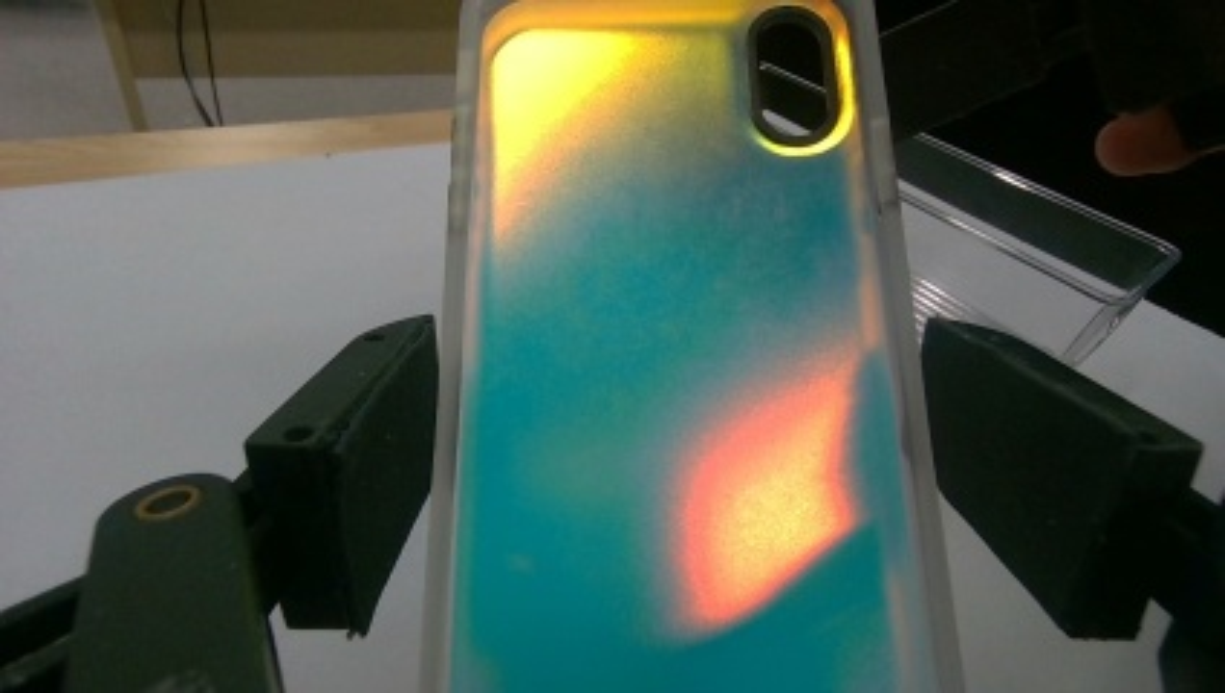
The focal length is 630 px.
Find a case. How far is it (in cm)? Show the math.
Location: (680, 402)
Edge pixels: (443, 346), (917, 346)
Apparent size = 917 - 443 = 474 px
Physical size ≈ 6.5 cm
Depth = focal length · physical size / apparent size = 630 · 6.5 / 474 = 8.6 cm
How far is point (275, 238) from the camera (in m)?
0.287
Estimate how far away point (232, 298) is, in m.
0.251
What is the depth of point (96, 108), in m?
1.198
